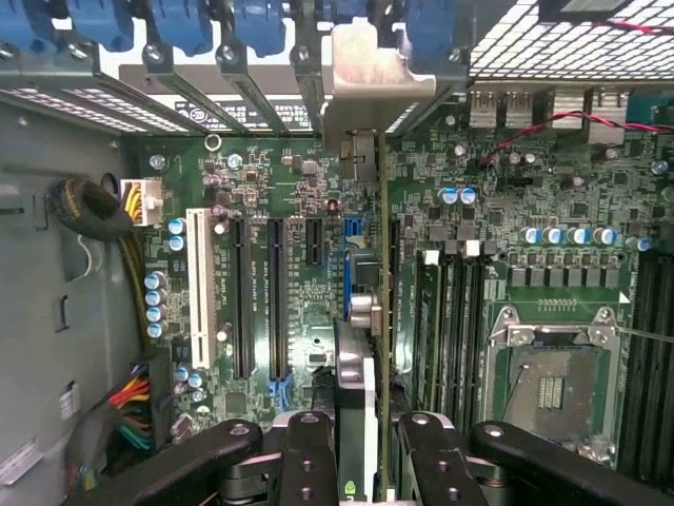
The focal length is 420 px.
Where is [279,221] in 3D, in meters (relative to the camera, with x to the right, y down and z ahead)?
(-0.030, -0.019, 0.217)

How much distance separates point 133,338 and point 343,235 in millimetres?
130

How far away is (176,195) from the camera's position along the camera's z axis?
224mm

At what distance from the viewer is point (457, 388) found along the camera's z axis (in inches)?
9.27

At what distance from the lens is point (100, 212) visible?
7.12 inches

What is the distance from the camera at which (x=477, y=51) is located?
15.0 cm

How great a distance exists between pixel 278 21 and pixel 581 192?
0.193m

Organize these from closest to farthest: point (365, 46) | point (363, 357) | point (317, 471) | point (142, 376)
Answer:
point (317, 471), point (365, 46), point (363, 357), point (142, 376)

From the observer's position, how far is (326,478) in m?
0.080

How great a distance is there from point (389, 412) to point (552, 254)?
15.5 centimetres

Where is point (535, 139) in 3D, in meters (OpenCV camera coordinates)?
(0.106, -0.063, 0.219)

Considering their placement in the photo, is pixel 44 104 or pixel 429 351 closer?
pixel 44 104

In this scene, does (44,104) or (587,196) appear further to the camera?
(587,196)

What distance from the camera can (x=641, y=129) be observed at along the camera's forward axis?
21.7 centimetres

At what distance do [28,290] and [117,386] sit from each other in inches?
2.72

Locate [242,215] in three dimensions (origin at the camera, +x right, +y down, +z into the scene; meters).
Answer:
(-0.051, -0.023, 0.226)

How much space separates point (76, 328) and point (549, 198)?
0.243 m

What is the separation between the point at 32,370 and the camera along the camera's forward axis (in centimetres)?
15.6

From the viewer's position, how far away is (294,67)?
4.51 inches

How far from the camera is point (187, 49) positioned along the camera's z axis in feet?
0.345

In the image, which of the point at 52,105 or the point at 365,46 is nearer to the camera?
the point at 365,46

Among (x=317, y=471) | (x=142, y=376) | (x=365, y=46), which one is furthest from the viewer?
(x=142, y=376)

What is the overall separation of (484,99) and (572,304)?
0.123 metres
